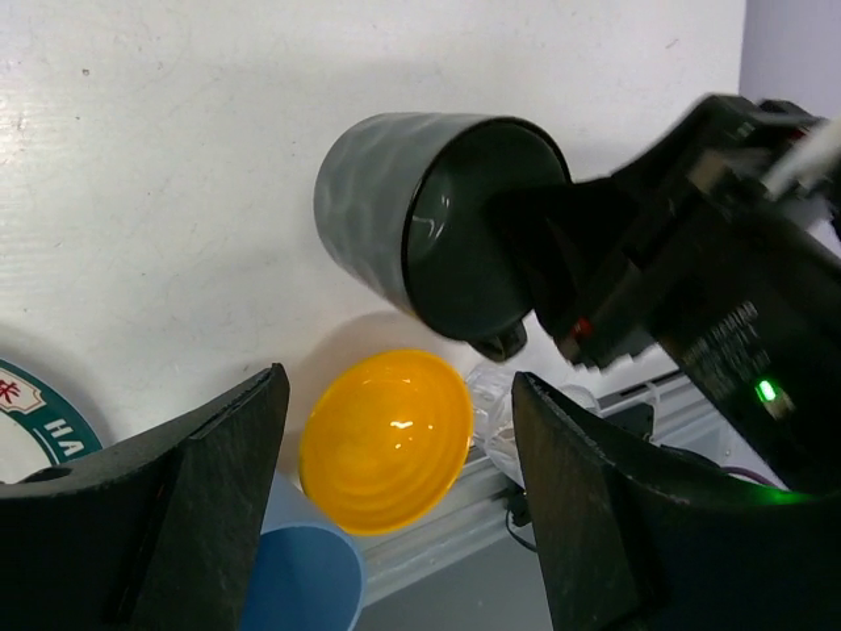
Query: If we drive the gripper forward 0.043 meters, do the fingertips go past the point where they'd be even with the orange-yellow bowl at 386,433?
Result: no
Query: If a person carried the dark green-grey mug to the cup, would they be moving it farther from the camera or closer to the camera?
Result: farther
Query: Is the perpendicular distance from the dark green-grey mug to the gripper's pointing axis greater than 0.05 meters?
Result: no
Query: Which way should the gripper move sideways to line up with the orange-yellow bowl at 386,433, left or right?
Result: left
